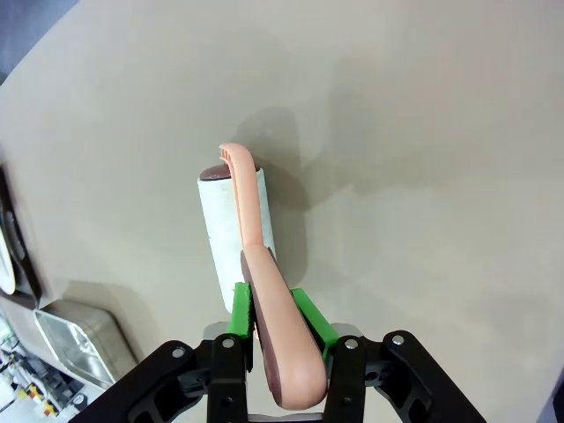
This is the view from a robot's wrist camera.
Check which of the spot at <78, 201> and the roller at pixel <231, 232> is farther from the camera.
spot at <78, 201>
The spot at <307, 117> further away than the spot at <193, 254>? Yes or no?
no
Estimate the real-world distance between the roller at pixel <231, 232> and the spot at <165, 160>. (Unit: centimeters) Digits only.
10.7
